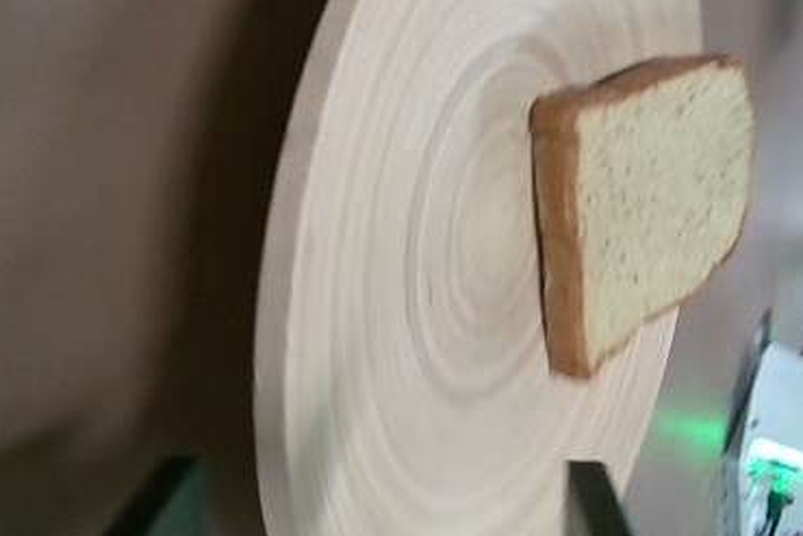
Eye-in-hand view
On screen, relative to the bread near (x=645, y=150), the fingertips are lower.
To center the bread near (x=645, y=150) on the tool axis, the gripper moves 89 mm to the right and 58 mm up.
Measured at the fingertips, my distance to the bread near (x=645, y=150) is 193 mm.
